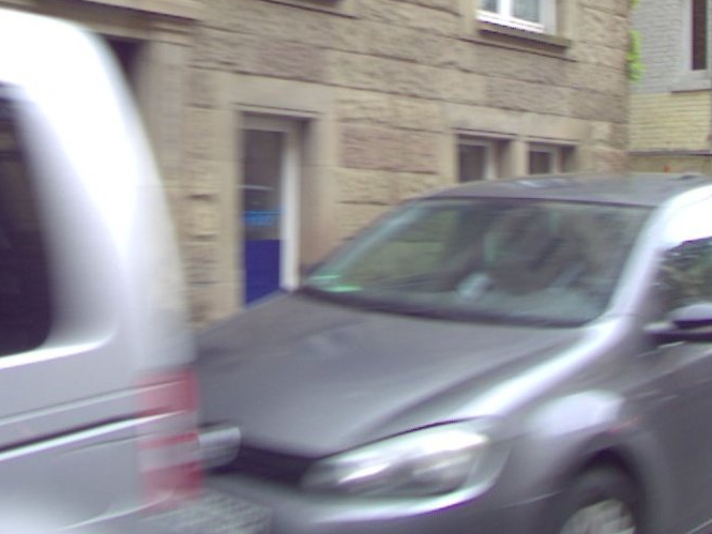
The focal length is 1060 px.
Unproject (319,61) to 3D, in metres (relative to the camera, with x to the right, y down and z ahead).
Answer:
(-0.32, -1.69, 9.02)

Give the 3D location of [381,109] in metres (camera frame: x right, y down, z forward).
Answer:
(0.22, -1.38, 9.64)

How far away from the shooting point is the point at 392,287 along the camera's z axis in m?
4.75

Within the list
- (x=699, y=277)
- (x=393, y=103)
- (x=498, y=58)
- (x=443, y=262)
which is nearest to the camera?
(x=699, y=277)

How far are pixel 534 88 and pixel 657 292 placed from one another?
22.6ft

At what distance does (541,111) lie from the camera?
11.6 meters

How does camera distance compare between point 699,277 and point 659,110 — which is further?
point 659,110

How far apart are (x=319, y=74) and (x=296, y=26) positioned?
462mm

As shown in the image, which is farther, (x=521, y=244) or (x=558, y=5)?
(x=558, y=5)

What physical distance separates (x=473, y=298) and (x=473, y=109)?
5546mm

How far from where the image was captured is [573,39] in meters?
11.8

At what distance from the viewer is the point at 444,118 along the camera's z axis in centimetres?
1037

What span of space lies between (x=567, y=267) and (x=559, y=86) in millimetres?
6108

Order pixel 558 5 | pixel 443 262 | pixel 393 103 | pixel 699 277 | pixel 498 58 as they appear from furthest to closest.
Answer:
pixel 558 5, pixel 498 58, pixel 393 103, pixel 443 262, pixel 699 277

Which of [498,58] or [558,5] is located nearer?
[498,58]

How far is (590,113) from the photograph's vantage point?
486 inches

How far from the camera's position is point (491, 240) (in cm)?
550

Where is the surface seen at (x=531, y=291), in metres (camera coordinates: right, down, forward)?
(0.83, 0.10, 5.37)

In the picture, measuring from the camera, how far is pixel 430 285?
532cm

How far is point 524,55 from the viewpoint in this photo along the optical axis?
11.3 m

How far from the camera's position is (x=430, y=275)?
17.3 feet

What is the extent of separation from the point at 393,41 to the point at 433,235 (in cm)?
519

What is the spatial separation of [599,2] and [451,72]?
2.87 m
